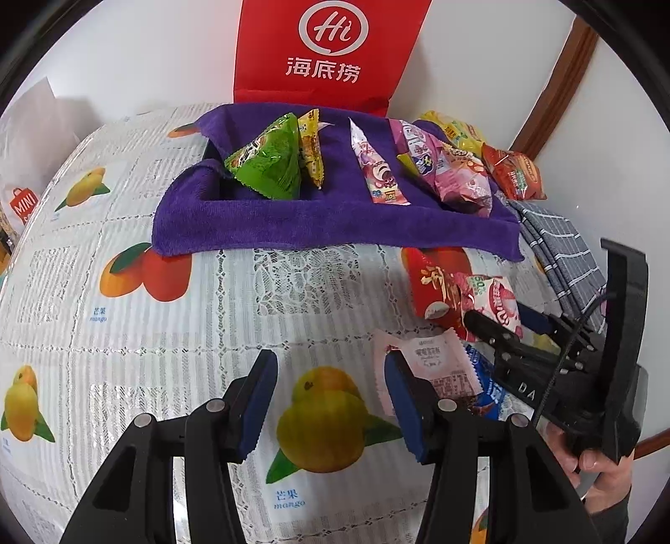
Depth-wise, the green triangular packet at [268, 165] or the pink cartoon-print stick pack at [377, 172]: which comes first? The green triangular packet is closer.
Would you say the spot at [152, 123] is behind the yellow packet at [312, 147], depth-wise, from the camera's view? Yep.
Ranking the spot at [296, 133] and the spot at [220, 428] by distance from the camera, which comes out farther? I think the spot at [296, 133].
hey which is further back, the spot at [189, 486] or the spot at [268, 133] The more distant is the spot at [268, 133].
